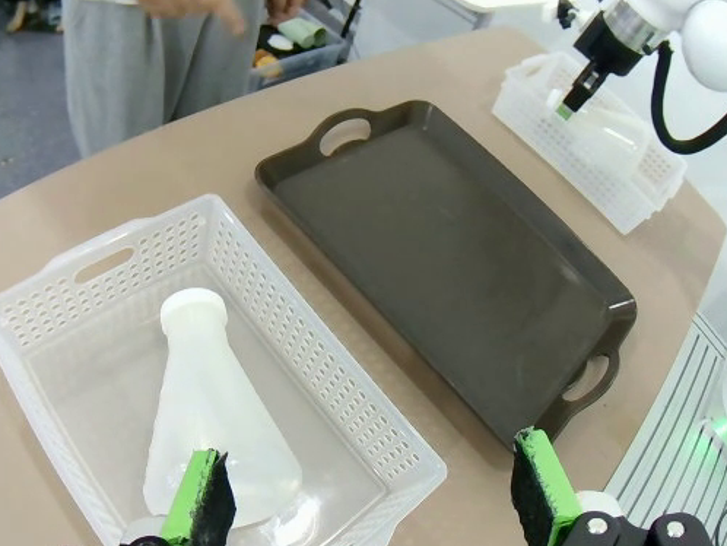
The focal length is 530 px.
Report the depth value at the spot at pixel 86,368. 14.9 in
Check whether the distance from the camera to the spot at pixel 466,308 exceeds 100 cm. no
